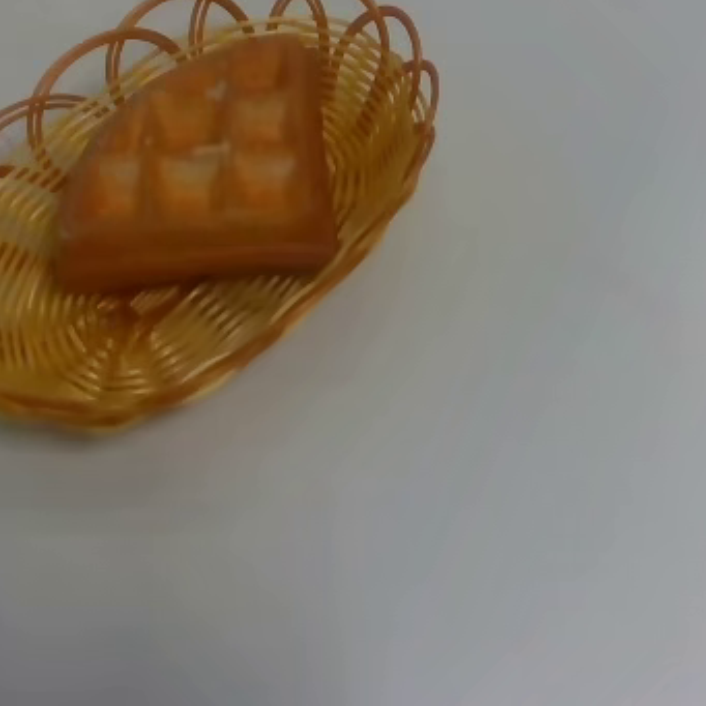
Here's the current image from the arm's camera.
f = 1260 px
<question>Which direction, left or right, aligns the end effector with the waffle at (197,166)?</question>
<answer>left</answer>
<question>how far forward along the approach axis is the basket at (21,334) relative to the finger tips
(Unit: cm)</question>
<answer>23.9 cm</answer>
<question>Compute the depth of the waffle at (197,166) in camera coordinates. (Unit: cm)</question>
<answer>37.3 cm</answer>
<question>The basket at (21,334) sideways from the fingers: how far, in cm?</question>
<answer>left by 11.4 cm</answer>
